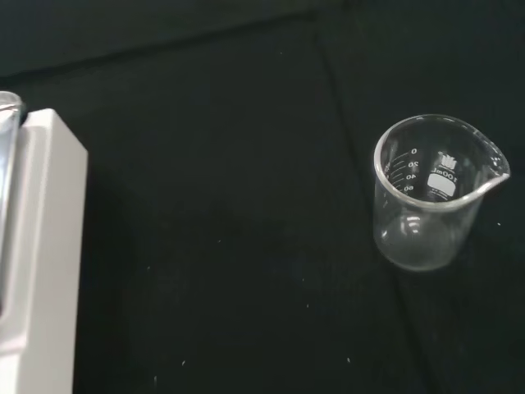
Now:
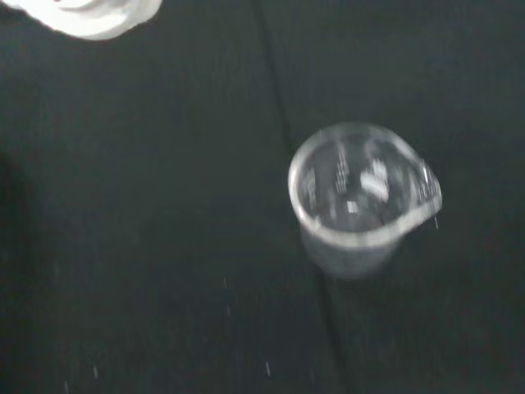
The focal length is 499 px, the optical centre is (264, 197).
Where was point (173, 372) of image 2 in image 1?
[259, 356]
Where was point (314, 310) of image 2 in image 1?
[391, 301]
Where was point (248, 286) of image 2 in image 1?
[326, 281]
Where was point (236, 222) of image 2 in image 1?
[313, 227]
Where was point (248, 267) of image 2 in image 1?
[325, 264]
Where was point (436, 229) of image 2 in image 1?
[502, 230]
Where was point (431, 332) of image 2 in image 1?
[506, 319]
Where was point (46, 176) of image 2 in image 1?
[142, 191]
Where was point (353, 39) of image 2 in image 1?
[411, 79]
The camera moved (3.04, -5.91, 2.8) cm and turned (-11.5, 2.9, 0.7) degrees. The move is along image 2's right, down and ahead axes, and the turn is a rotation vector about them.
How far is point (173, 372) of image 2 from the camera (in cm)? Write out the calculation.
Match in image 1: (259, 356)
Lens distortion: small
With the camera's turn undone = (259, 356) rotated by (11.5, -2.9, -0.7) degrees = (236, 251)
Shift in y = 251 - 372 = -121 px
Pixels from centre = 251 - 197 = 54 px
Depth = (focal length * move down - pixels from centre * move ahead) / shift = (499 * (-5.91) - 54 * 2.8) / (-121) = (-2949.09 - 151.2) / (-121) = -3100.29 / (-121) = 25.6 cm
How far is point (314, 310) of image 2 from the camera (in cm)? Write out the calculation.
Match in image 1: (391, 301)
Lens distortion: small
With the camera's turn undone = (391, 301) rotated by (11.5, -2.9, -0.7) degrees = (363, 197)
Shift in y = 197 - 310 = -113 px
Pixels from centre = 197 - 197 = 0 px
Depth = (focal length * move down - pixels from centre * move ahead) / shift = (499 * (-5.91) - 0 * 2.8) / (-113) = (-2949.09 - 0) / (-113) = -2949.09 / (-113) = 26.1 cm
